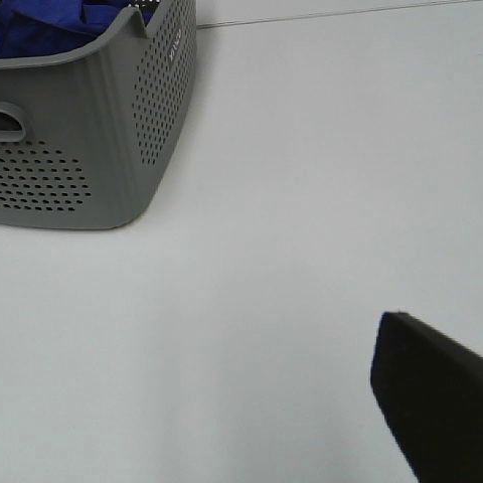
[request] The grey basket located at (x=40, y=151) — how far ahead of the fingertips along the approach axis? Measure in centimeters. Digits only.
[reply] 28.5
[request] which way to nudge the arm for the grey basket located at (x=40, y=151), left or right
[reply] left
